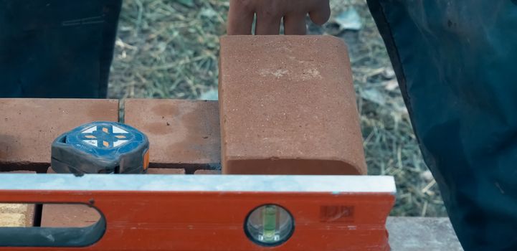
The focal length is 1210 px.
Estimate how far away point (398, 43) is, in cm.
135.3
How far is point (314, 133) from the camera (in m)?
1.016
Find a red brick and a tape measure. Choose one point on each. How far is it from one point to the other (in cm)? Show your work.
Red brick: pixel (288, 106), depth ≈ 104.7 cm
Tape measure: pixel (101, 150), depth ≈ 100.9 cm
Offset across the image ≈ 16.1 cm
Depth offset = 104.7 − 100.9 = 3.8 cm
Total distance = √(offset across the image² + depth offset²) = √(16.1² + 3.8²) = 16.5 cm
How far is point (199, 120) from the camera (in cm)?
114.9
